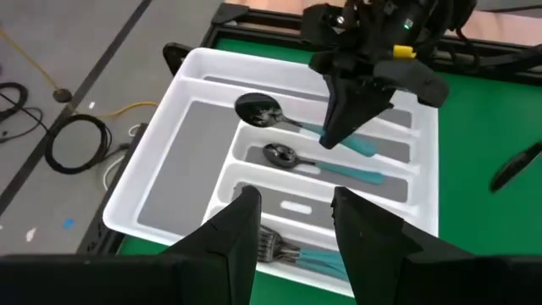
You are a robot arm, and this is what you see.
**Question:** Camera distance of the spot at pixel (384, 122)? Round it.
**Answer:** It's about 41 cm away.

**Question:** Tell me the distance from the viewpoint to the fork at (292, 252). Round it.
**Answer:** The depth is 34 cm.

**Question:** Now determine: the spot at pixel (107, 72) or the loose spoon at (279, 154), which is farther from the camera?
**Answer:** The spot at pixel (107, 72) is the farther one.

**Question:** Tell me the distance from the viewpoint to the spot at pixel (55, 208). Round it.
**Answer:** That's 132 cm.

